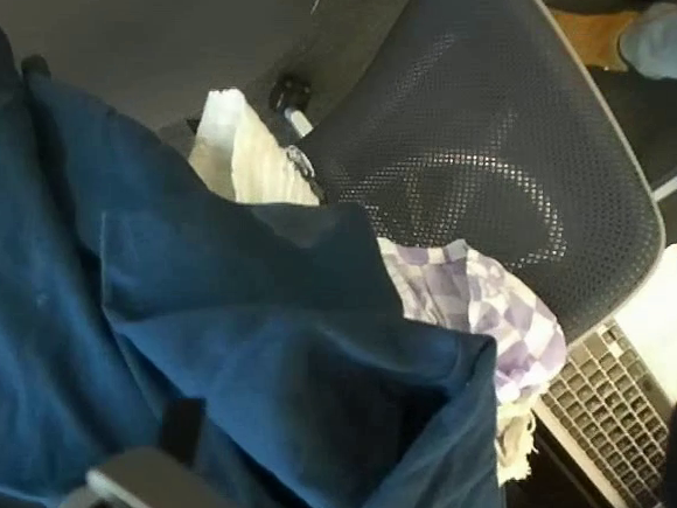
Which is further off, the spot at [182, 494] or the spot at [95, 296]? the spot at [95, 296]
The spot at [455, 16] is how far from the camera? 18.7 inches
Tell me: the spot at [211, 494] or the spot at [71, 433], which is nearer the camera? the spot at [211, 494]
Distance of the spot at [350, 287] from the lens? 12.1 inches
